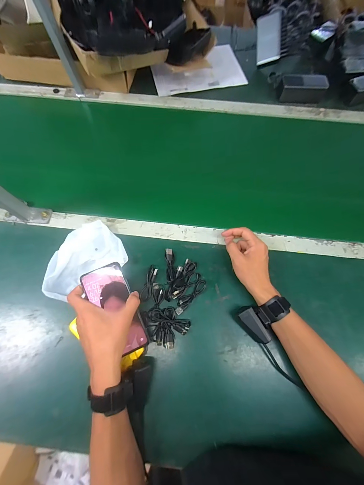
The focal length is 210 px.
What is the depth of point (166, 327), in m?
0.41
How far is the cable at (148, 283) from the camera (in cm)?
44.8
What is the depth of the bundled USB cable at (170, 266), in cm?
46.4
